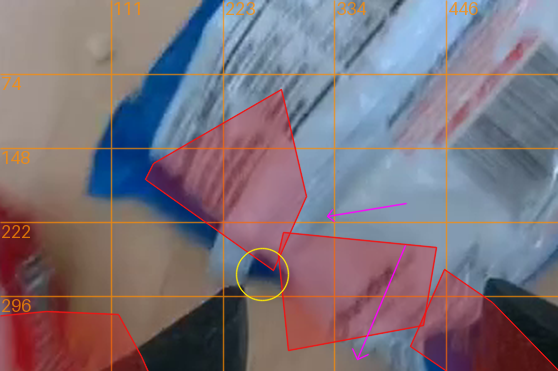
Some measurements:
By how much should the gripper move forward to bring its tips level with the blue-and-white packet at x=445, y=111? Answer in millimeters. 22
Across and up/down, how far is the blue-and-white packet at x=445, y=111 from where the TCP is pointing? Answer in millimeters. 19 to the right / 39 up
